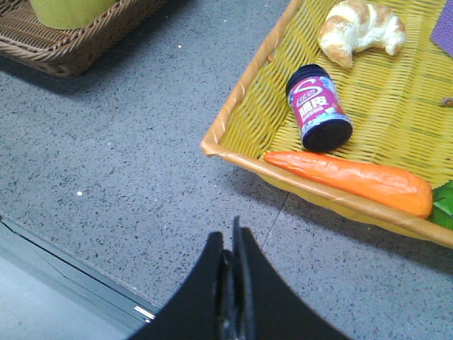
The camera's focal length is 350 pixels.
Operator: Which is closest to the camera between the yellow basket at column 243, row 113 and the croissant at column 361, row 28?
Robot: the yellow basket
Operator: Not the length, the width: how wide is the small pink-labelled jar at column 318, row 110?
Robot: approx. 4.1 cm
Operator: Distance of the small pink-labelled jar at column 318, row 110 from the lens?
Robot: approx. 32.1 cm
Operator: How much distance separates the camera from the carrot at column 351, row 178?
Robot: approx. 29.3 cm
